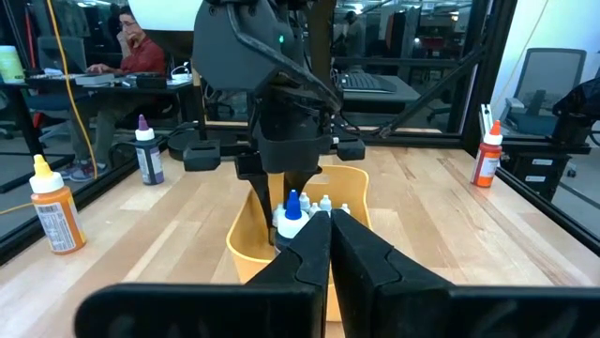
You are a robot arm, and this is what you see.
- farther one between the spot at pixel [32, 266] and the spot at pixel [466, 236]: the spot at pixel [466, 236]
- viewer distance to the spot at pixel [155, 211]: 17.8 inches
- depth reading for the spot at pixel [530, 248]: 15.5 inches
